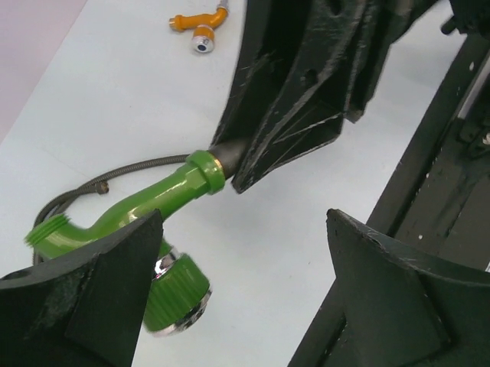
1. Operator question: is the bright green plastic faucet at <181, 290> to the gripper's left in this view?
Yes.
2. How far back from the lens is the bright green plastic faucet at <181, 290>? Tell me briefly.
About 138 millimetres from the camera.
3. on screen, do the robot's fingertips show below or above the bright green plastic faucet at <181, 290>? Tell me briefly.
The robot's fingertips appear above the bright green plastic faucet at <181, 290> in the photo.
